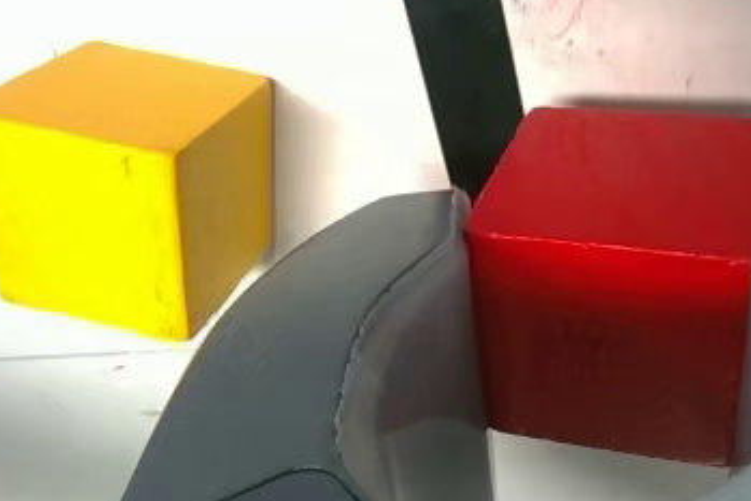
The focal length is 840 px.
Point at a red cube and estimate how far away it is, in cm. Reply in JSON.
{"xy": [625, 276], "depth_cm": 11.0}
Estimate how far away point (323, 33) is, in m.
0.16
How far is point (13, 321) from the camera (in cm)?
22.4
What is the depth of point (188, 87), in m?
0.16
